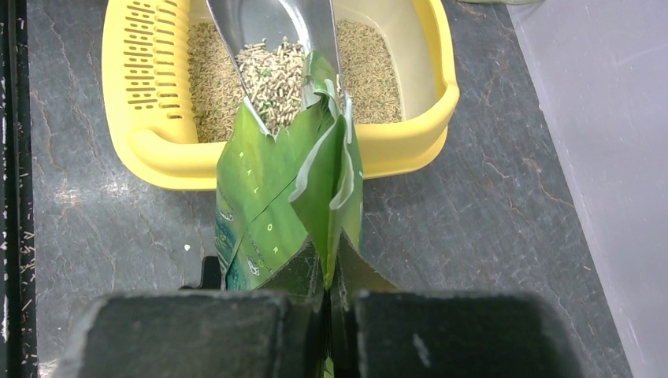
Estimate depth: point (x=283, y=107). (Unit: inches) About 8 inches from the camera.
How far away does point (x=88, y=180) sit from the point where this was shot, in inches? Depth: 15 inches.
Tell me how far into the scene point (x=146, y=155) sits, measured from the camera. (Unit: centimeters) Point (x=146, y=155) sits about 31 centimeters away.
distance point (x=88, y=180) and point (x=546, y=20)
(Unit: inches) My estimate is 27 inches.
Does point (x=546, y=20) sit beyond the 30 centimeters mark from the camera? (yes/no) Yes
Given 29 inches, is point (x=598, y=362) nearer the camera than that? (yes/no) Yes
